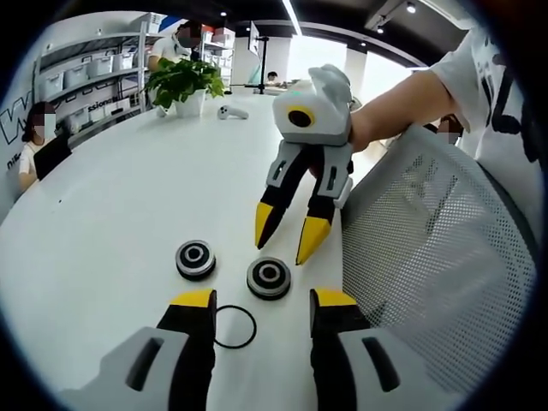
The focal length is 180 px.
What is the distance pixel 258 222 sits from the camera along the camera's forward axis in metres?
0.196

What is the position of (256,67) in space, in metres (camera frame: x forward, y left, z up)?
(1.548, 0.154, 1.543)

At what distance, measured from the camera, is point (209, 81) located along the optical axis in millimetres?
607

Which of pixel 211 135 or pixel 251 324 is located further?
pixel 211 135

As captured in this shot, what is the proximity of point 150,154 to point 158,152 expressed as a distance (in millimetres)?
26

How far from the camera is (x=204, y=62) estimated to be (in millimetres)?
573

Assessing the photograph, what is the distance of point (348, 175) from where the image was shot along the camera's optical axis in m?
0.167

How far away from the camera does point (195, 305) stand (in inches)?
3.23

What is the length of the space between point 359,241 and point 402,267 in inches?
3.27

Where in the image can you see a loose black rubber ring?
(233,325)

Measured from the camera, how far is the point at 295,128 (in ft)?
0.569

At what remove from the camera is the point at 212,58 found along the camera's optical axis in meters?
2.768

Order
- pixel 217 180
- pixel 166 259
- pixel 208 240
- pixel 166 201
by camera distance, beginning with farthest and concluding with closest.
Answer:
pixel 217 180, pixel 166 201, pixel 208 240, pixel 166 259

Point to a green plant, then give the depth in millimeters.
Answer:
[184,81], 544 millimeters

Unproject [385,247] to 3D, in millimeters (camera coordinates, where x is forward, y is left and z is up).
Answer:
(189, -143, -50)

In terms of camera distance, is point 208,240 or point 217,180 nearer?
point 208,240

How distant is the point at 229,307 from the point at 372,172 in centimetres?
27.2

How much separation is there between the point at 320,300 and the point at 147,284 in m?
0.174

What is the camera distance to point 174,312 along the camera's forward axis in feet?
0.238
